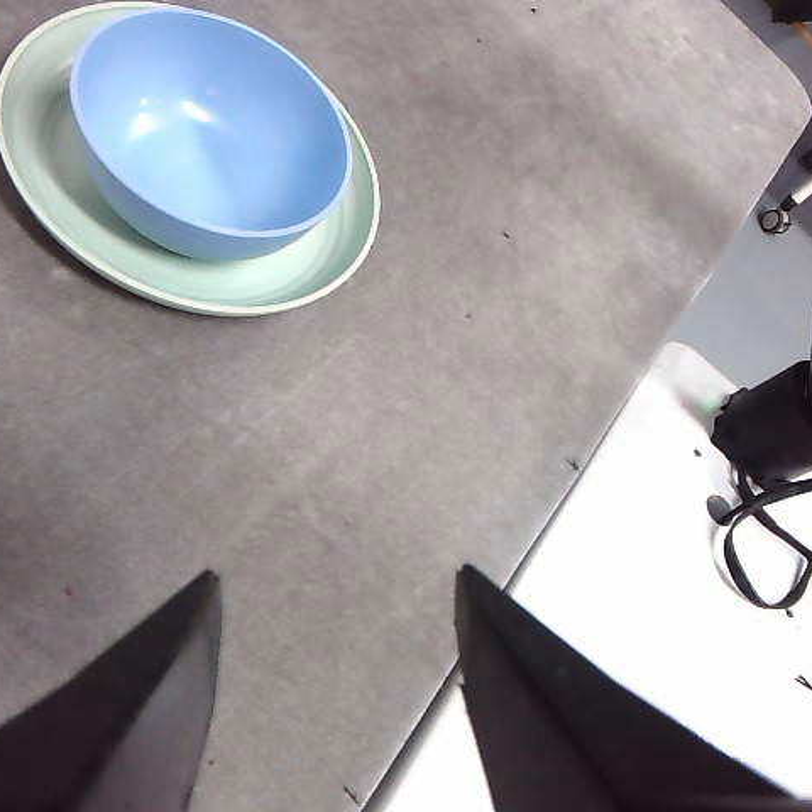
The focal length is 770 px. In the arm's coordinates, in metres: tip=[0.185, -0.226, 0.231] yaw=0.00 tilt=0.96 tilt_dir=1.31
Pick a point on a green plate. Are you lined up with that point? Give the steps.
Green plate: pixel (41, 148)
Going straight down, the gripper lands at: (153, 762)
Error right in the picture ≈ -0.092 m
Error up in the picture ≈ 0.266 m
Picture right, in the arm's axes = (cos(yaw), sin(yaw)) = (cos(0.00), sin(0.00)) = (1.000, 0.000)
Picture up, in the arm's axes = (-sin(yaw), cos(yaw)) = (0.000, 1.000)
Move = error right × picture right + error up × picture up = -0.092 × (1.000, 0.000) + 0.266 × (0.000, 1.000) = (-0.092, 0.266) m
Target = tip + move = (0.185, -0.226) + (-0.092, 0.266) = (0.093, 0.040) m
Distance to move = √((-0.092)² + 0.266²) = 0.281 m
Lined up (within 0.02 m)? 0.281 ≥ 0.02, so no
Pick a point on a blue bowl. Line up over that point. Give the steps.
Blue bowl: pixel (217, 139)
Going straight down, the gripper lands at: (153, 762)
Error right in the picture ≈ -0.009 m, after correcting for the viewing angle (in raw pixels, the point is right of the landing spot)
Error up in the picture ≈ 0.308 m
Picture right, in the arm's axes = (cos(yaw), sin(yaw)) = (cos(0.00), sin(0.00)) = (1.000, 0.000)
Picture up, in the arm's axes = (-sin(yaw), cos(yaw)) = (0.000, 1.000)
Move = error right × picture right + error up × picture up = -0.009 × (1.000, 0.000) + 0.308 × (0.000, 1.000) = (-0.009, 0.308) m
Target = tip + move = (0.185, -0.226) + (-0.009, 0.308) = (0.176, 0.082) m
Distance to move = √((-0.009)² + 0.308²) = 0.308 m
Lined up before moving (within 0.02 m)? 0.308 ≥ 0.02, so no
